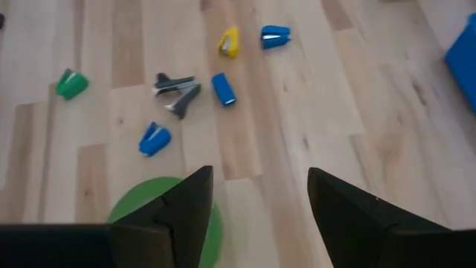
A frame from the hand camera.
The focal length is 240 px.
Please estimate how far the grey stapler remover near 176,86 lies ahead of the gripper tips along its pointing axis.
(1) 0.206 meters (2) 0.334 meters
(1)
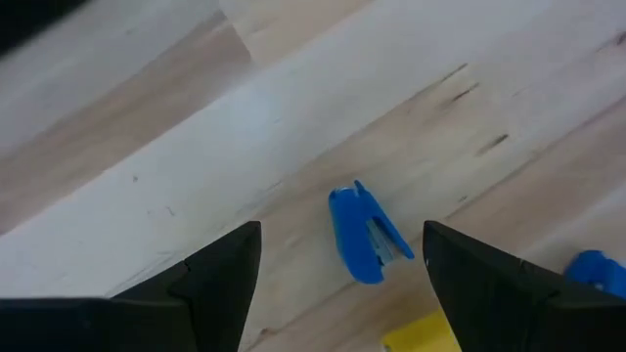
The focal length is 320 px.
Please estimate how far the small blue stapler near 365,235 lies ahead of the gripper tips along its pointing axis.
0.013 meters
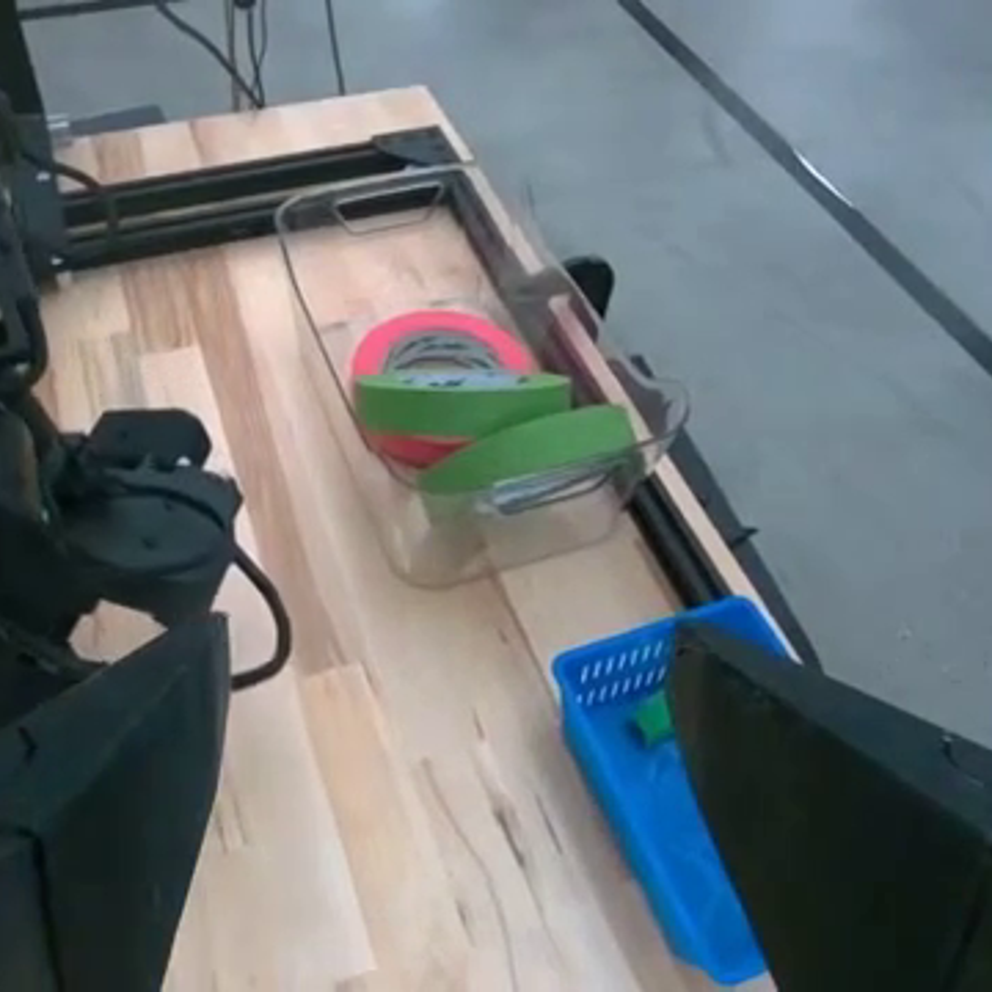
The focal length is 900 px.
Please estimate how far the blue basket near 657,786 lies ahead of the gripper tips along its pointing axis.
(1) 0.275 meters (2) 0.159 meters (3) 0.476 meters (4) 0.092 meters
(1)
